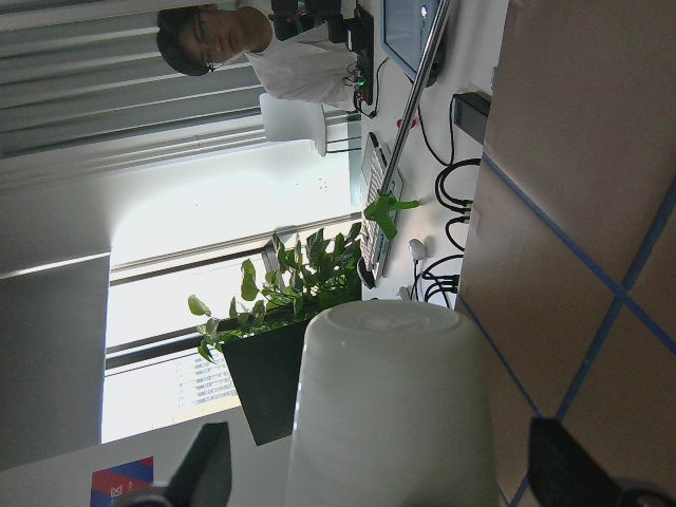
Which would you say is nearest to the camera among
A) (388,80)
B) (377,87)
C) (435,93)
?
(435,93)

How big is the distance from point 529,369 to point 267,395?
2.082ft

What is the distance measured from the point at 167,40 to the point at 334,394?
144.1 centimetres

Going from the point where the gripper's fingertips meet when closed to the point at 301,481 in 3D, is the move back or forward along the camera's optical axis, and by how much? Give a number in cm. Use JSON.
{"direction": "back", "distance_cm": 2.0}

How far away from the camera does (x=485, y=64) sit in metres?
0.670

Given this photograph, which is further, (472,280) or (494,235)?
(472,280)

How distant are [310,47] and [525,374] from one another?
43.87 inches

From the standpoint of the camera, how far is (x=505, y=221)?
1.862 ft

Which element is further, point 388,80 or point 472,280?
point 388,80

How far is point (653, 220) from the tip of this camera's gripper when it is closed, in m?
0.316

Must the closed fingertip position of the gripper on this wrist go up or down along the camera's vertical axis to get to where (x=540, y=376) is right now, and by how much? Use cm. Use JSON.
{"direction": "down", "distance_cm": 8.6}

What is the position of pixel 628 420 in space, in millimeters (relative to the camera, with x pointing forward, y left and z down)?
(444, -262, 152)

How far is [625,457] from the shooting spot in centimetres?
45.8

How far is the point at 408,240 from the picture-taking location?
114.5cm

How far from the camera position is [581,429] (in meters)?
0.516

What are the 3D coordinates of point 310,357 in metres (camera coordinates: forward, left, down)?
(0.146, 0.009, 0.031)

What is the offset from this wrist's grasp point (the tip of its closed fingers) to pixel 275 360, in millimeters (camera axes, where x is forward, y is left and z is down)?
(818, 141, 156)

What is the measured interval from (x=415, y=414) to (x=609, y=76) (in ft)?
1.172

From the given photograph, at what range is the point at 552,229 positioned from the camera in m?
0.487

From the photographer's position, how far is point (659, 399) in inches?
15.79

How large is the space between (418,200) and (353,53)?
15.64 inches

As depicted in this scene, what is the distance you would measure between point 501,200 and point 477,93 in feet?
0.714

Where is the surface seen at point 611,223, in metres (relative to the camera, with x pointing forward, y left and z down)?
(0.410, -0.226, -0.025)

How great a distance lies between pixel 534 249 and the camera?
524 mm

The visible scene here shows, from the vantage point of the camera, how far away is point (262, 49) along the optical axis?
1451mm

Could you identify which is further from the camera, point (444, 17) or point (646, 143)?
point (444, 17)

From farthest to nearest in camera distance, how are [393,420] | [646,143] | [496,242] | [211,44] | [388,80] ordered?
[211,44]
[388,80]
[496,242]
[646,143]
[393,420]
